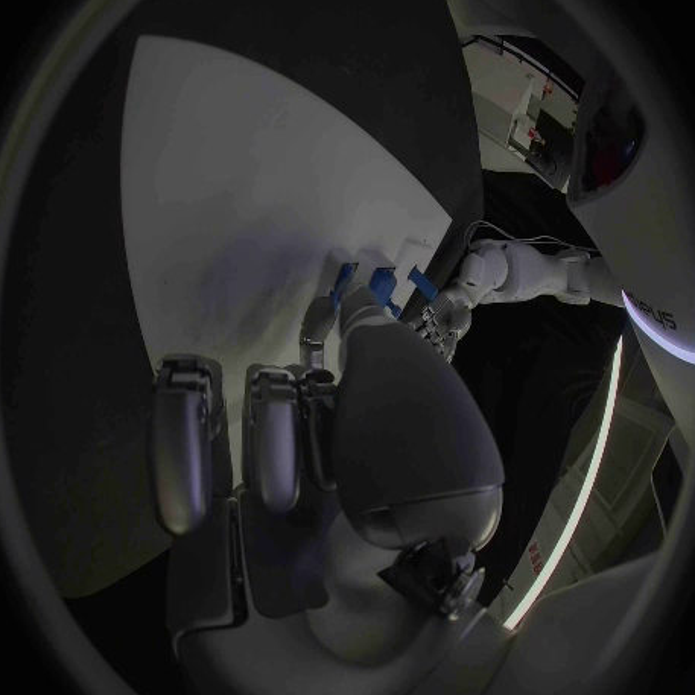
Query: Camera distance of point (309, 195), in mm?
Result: about 111 mm
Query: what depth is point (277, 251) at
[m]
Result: about 0.120 m
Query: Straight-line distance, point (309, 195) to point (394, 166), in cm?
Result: about 8.9 cm
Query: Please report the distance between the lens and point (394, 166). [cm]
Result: about 14.8 cm
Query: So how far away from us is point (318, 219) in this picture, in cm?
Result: about 12.9 cm
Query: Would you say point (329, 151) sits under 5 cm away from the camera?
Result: nope
